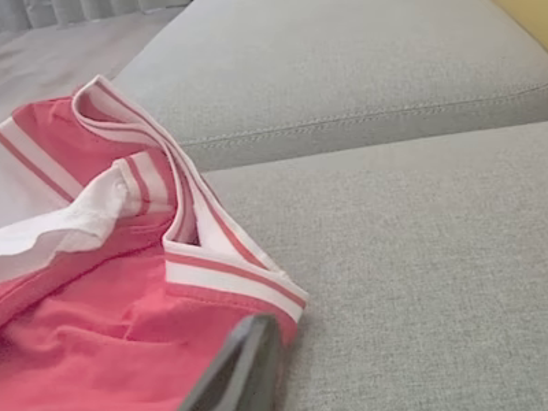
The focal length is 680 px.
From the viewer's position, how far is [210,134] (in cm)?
67.9

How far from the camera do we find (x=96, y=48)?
10.498ft

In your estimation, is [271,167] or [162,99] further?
[162,99]

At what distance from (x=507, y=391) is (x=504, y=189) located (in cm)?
15.4

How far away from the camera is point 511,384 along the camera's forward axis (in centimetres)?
21.6

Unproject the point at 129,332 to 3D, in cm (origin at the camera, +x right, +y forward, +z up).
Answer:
(-5.3, 26.6, -4.8)

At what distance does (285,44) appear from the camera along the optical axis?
0.814 metres

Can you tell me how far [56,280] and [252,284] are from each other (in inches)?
3.60

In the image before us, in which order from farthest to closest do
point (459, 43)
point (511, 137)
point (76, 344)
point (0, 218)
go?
point (459, 43)
point (511, 137)
point (0, 218)
point (76, 344)

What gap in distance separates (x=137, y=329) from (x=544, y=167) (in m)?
0.236

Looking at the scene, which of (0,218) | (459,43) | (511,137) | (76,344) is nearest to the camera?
(76,344)

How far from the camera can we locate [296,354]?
0.256 m

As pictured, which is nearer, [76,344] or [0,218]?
[76,344]

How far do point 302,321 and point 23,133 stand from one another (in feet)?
0.624

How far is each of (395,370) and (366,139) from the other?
44.2 centimetres

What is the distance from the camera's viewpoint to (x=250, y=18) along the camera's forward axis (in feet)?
3.255

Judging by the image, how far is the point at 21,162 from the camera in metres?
0.378

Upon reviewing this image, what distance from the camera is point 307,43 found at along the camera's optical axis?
79.8 centimetres

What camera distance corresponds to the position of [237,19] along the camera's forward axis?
1.016m

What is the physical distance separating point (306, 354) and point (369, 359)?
2.5 centimetres

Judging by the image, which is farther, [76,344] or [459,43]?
[459,43]

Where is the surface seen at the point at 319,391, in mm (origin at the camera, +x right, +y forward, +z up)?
(16, 236, -66)

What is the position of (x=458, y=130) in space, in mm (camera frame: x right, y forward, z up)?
(179, 648, 74)
